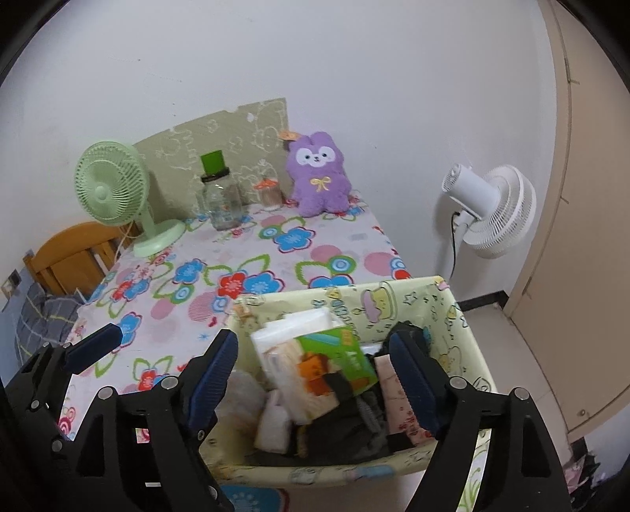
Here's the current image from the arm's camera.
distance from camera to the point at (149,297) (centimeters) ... 39.1
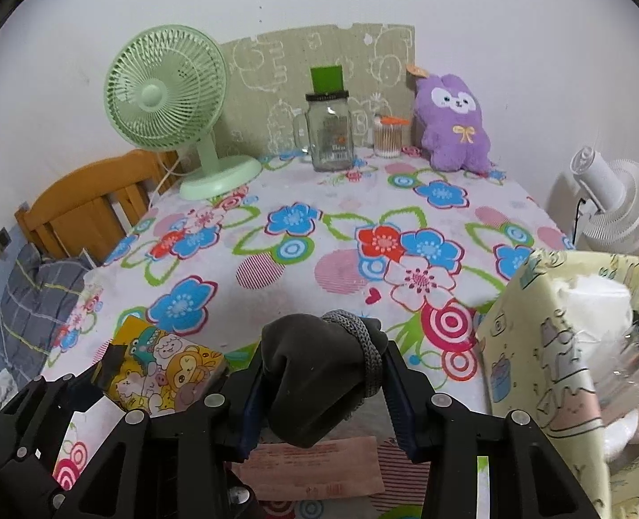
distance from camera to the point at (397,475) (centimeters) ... 12.4
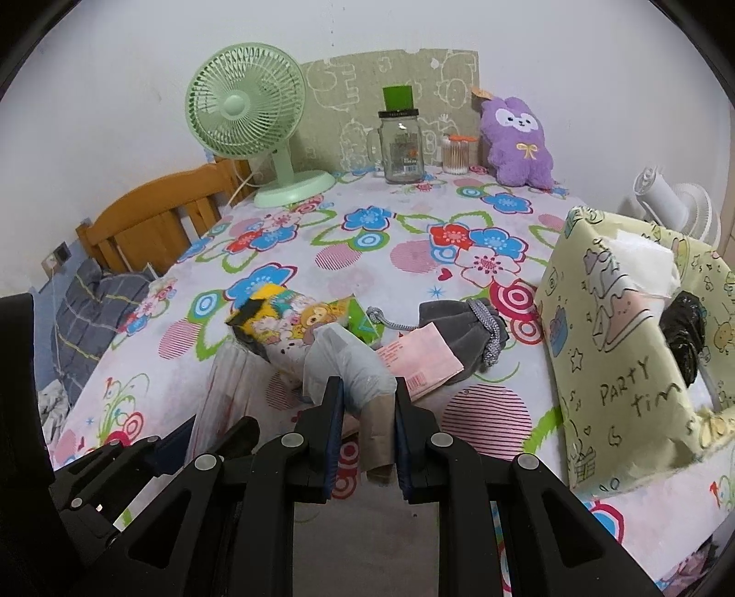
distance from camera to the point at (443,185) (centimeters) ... 45.4
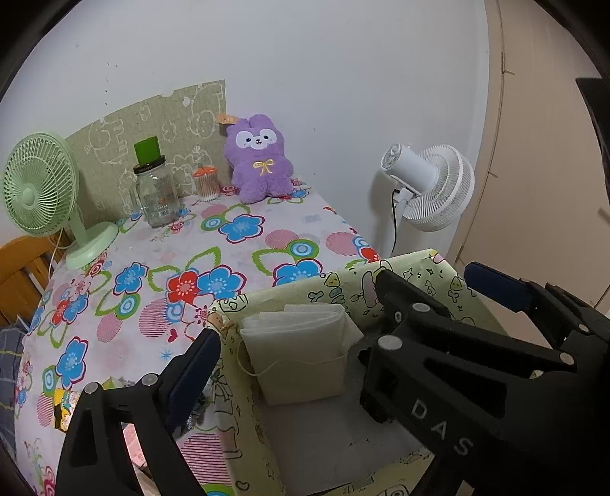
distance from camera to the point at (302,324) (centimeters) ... 14.3
